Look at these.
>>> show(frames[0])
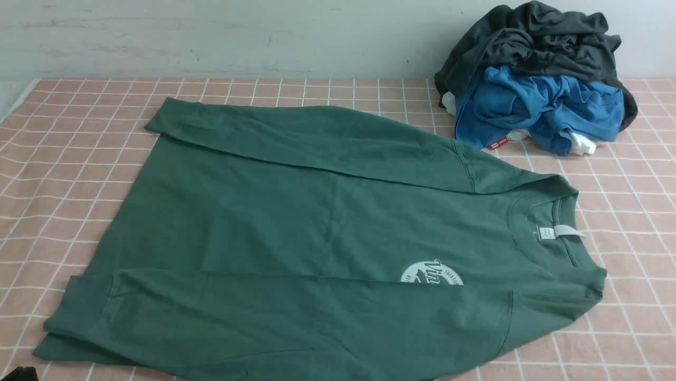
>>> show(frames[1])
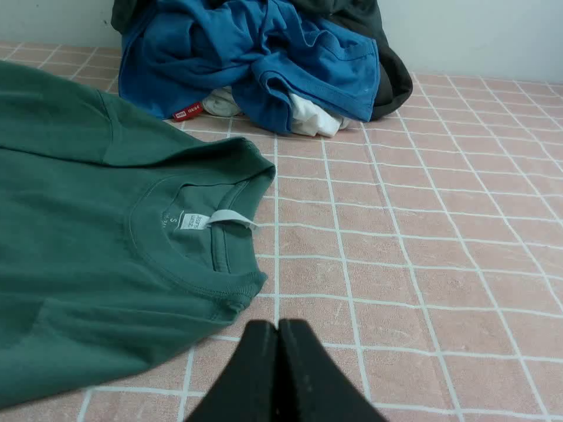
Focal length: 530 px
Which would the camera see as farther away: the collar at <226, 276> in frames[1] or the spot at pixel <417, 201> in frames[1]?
It would be the spot at pixel <417, 201> in frames[1].

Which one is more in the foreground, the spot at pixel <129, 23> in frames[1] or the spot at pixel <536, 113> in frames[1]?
The spot at pixel <129, 23> in frames[1], I think.

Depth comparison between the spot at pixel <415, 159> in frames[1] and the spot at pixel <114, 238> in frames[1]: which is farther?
The spot at pixel <415, 159> in frames[1] is the farther one.

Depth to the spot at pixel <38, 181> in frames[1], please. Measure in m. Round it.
It's about 0.42 m away.

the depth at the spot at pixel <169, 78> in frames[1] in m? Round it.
It's about 0.53 m away.

